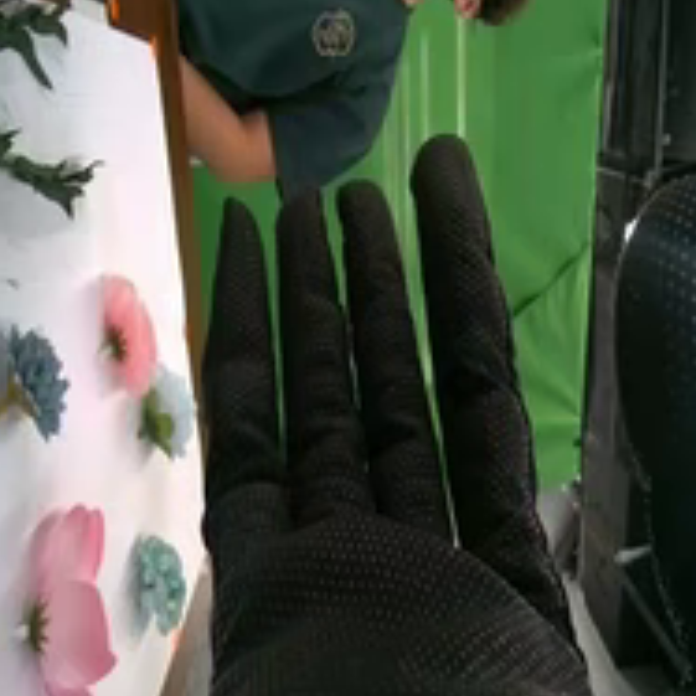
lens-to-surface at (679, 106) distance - 1730 mm
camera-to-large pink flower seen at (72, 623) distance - 211 mm
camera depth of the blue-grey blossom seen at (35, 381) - 200 mm
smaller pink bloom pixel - (132, 333)
